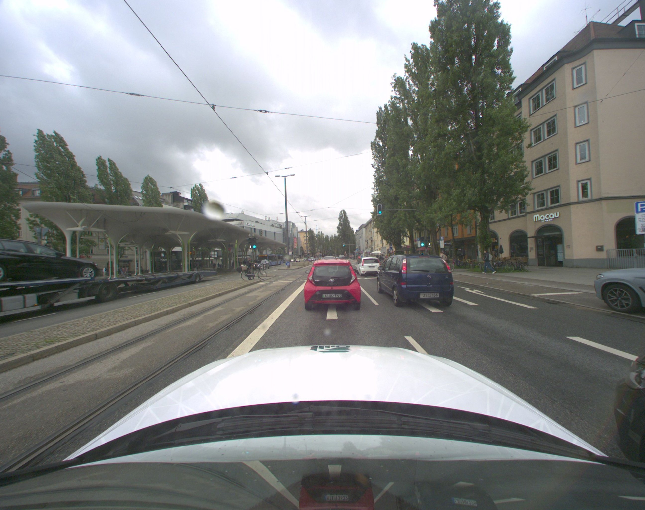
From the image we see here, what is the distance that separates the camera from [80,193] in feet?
151

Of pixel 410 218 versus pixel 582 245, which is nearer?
pixel 582 245

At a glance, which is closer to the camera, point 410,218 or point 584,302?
point 584,302

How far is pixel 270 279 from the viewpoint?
57.6ft

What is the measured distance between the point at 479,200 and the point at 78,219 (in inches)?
1324

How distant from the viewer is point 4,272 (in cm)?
730

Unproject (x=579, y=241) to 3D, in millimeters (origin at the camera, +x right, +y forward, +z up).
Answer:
(20117, 19231, 974)

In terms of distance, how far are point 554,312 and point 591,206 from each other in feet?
64.7

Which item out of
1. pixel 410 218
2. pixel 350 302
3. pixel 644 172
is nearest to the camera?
pixel 350 302

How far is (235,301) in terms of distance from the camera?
8.62 m

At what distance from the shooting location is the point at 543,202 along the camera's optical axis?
24.1 m

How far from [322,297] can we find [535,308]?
5950mm

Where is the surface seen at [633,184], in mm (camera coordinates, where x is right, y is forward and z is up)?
(22820, 17988, 5101)

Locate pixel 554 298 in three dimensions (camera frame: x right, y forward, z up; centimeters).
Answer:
(768, 814, -149)

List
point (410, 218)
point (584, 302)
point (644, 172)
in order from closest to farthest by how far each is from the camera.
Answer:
point (584, 302)
point (644, 172)
point (410, 218)

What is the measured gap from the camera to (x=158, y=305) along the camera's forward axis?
7536 millimetres

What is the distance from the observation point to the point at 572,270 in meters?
18.1

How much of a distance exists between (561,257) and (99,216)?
136 feet

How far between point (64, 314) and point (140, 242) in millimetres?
42468

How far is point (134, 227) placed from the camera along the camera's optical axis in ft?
102

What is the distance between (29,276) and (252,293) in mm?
6998

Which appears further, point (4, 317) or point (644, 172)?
point (644, 172)

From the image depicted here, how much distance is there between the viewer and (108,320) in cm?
578
